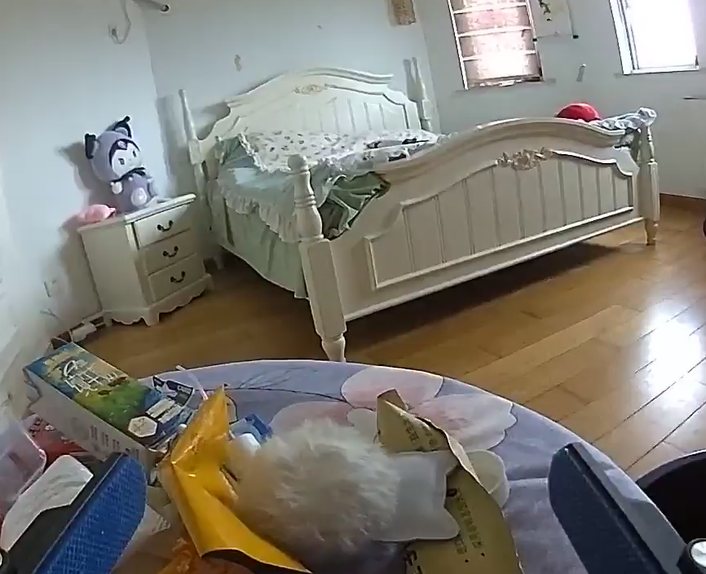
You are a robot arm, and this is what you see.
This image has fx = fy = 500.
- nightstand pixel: (148, 252)
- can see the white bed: Yes
